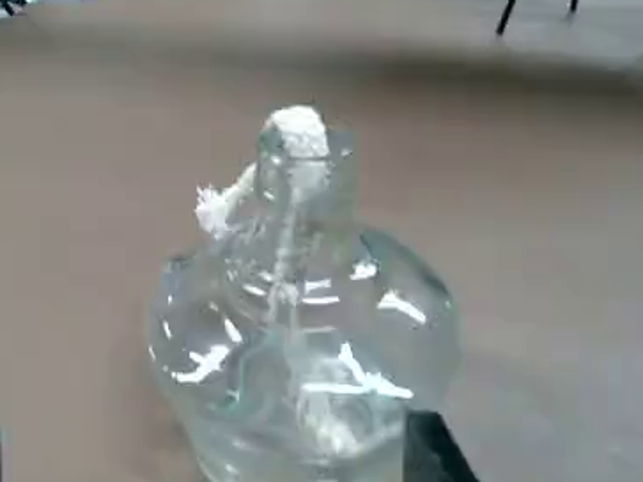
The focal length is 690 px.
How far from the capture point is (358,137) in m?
0.38

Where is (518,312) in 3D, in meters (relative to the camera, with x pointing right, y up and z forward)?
(0.069, -0.025, 0.254)

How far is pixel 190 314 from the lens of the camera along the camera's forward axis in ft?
0.59

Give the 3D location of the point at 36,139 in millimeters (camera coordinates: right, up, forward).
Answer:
(-155, 55, 357)

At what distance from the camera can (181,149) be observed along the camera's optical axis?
354 mm

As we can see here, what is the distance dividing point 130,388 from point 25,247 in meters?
0.10

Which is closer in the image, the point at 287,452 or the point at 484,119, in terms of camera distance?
the point at 287,452

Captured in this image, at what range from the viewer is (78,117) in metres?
0.38

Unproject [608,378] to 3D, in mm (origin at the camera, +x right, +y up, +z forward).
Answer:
(89, -43, 229)

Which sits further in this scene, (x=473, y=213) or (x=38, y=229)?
(x=473, y=213)

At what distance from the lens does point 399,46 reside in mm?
516

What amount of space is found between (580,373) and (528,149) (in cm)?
16.9

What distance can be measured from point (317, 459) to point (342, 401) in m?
0.01

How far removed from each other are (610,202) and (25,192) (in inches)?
10.58

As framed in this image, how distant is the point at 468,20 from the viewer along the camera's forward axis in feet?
1.92

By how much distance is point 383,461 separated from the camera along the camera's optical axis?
0.17 meters

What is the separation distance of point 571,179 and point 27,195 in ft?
0.85

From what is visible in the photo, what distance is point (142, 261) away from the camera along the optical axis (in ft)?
0.88

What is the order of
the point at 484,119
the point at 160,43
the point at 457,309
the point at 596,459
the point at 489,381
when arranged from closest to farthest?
the point at 596,459, the point at 489,381, the point at 457,309, the point at 484,119, the point at 160,43

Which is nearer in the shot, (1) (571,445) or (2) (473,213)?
(1) (571,445)

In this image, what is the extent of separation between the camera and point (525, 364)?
232 millimetres

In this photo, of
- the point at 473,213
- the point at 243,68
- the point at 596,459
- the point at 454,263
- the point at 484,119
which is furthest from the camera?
the point at 243,68

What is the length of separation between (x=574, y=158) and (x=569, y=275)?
0.11 m
